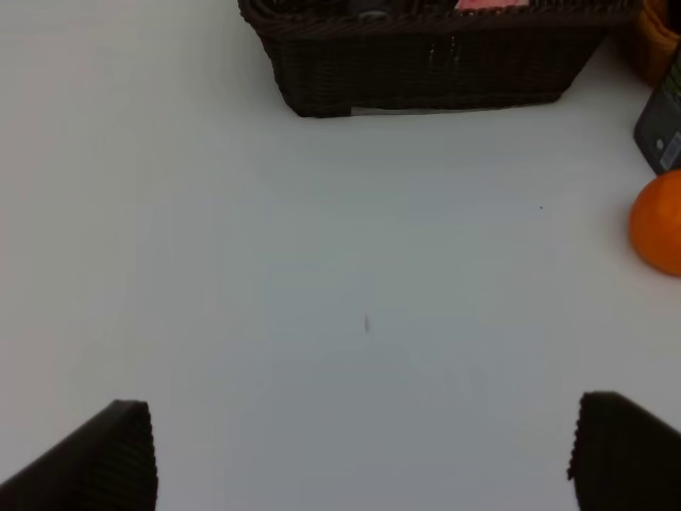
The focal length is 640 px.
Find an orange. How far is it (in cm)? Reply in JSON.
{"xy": [655, 212], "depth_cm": 44.6}
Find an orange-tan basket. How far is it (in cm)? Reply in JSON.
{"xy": [649, 42], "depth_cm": 52.6}
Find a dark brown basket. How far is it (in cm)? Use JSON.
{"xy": [509, 55], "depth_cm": 50.0}
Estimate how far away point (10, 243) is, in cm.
45.3
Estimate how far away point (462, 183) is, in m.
0.506
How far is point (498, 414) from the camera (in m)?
0.396
